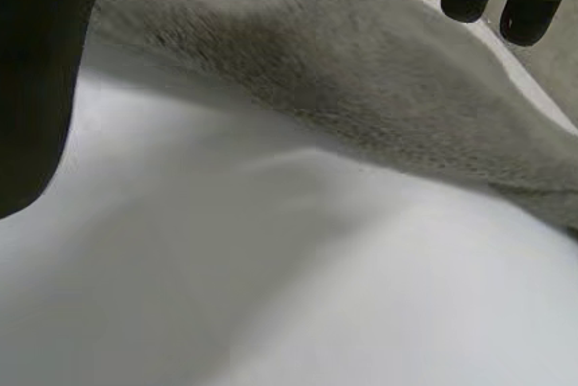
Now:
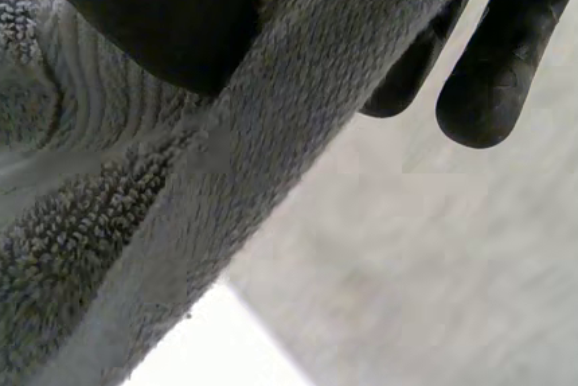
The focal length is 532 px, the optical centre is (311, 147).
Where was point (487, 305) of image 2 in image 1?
out of view
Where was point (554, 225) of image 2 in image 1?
out of view
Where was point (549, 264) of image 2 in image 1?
out of view
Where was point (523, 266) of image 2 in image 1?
out of view
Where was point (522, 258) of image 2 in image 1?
out of view
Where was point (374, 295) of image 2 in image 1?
out of view
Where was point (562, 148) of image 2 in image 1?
out of view
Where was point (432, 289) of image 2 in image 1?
out of view
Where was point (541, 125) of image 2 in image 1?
out of view
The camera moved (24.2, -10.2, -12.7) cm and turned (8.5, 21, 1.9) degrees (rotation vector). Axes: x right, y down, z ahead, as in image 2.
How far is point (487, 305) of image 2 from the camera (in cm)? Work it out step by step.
In image 1: out of view, so can't triangulate
Depth ≈ 66.9 cm
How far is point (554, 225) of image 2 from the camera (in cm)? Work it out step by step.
In image 1: out of view, so can't triangulate
Depth ≈ 62.9 cm
